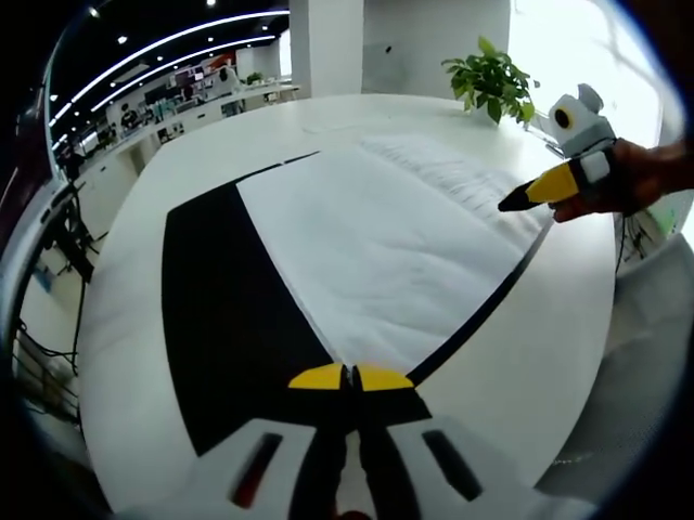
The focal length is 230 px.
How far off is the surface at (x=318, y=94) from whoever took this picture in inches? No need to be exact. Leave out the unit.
87
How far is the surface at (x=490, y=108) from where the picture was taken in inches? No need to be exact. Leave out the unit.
22
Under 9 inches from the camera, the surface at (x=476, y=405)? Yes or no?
yes
